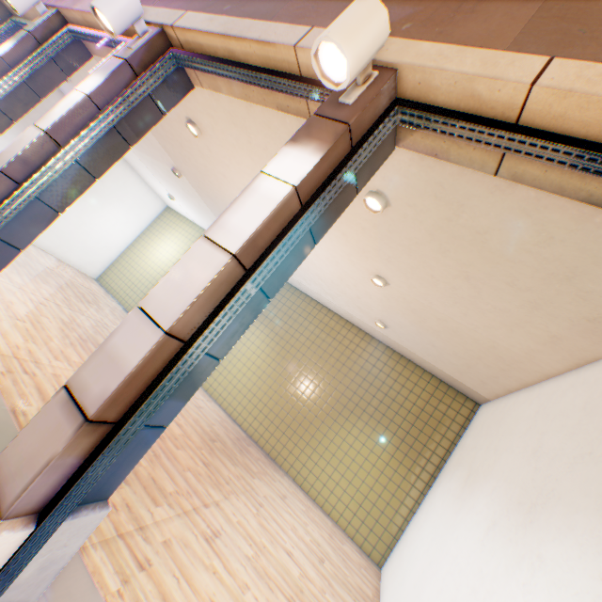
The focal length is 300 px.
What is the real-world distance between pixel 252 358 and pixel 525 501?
757cm

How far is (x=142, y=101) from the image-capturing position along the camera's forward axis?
11.5 feet

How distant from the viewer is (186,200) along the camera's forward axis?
10375mm

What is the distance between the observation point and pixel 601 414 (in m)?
2.68

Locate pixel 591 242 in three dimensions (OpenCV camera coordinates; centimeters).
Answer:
(222, -45, 231)

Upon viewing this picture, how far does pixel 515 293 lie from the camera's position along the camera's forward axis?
132 inches

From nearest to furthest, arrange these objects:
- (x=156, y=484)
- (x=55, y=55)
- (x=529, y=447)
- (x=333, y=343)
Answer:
(x=529, y=447)
(x=156, y=484)
(x=55, y=55)
(x=333, y=343)

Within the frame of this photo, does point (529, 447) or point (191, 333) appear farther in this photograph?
point (529, 447)

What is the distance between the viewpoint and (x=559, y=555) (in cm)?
213

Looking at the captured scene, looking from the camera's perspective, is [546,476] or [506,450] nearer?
[546,476]

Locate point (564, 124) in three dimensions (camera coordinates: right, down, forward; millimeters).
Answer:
(1483, -992, 1692)

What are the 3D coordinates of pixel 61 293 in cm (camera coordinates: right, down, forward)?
(-631, -19, 793)

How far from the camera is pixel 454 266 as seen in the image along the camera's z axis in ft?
12.0

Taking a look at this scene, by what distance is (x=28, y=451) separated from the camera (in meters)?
1.55

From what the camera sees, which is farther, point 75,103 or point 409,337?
point 409,337

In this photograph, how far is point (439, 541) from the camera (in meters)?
4.41

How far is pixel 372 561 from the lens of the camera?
6758mm

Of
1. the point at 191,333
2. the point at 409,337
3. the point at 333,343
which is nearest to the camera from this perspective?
the point at 191,333

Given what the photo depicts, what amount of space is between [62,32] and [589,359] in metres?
8.59

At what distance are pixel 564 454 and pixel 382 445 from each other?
536 cm

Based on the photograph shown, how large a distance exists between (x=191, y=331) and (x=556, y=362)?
455 cm

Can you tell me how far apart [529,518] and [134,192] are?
14.5 meters

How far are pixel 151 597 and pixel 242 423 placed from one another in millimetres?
6293
